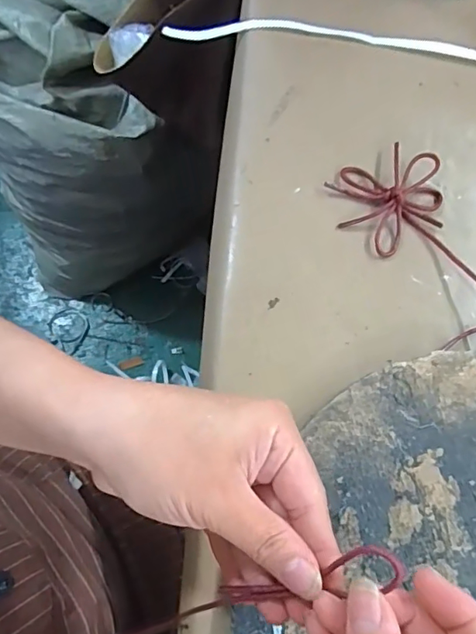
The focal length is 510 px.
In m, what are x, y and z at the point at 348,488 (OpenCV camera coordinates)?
(0.065, 0.103, 0.284)

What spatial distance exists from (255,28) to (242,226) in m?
0.16

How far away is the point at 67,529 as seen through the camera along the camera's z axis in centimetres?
35.3

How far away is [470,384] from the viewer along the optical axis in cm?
30.6

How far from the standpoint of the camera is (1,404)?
0.669 ft

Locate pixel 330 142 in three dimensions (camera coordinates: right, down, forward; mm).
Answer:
(65, -115, 373)

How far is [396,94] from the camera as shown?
383 millimetres

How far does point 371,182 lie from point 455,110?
85mm

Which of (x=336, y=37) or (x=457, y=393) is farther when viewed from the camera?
(x=336, y=37)

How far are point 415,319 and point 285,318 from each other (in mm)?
85

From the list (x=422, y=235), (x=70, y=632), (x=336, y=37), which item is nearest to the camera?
(x=70, y=632)

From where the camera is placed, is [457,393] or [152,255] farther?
[152,255]

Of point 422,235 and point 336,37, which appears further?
point 336,37

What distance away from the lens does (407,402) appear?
302mm

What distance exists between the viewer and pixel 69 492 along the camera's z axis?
15.27 inches

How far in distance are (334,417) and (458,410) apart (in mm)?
75

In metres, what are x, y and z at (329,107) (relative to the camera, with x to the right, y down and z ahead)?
(0.065, -0.141, 0.382)

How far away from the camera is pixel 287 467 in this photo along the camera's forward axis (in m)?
0.20

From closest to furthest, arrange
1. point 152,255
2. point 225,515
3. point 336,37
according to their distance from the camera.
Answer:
point 225,515, point 336,37, point 152,255

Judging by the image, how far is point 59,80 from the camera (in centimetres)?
71.1

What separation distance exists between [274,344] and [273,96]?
180 mm

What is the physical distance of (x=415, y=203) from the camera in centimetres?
35.7

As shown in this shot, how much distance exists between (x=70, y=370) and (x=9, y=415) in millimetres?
31
